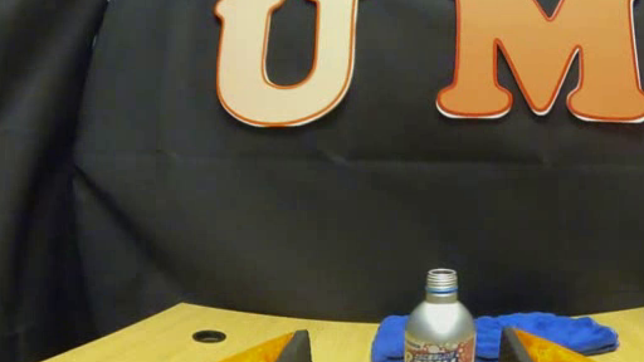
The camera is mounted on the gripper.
Determine the distance from the spot at column 355, row 35 to the spot at column 471, row 355.
A: 0.85m
B: 0.53m
C: 0.21m
D: 0.33m
Answer: B
distance from camera to the spot at column 370, row 313?
A: 1.17m
B: 0.61m
Answer: B
What is the depth value of the spot at column 466, row 352?
A: 0.53m
B: 0.27m
C: 1.06m
Answer: B
At what distance from the camera does the spot at column 355, row 35 appear?
A: 0.33m
B: 0.60m
C: 1.08m
Answer: B
Identify the one closer to the camera: the spot at column 471, row 355 or the spot at column 149, row 333.
A: the spot at column 149, row 333
B: the spot at column 471, row 355
Answer: B
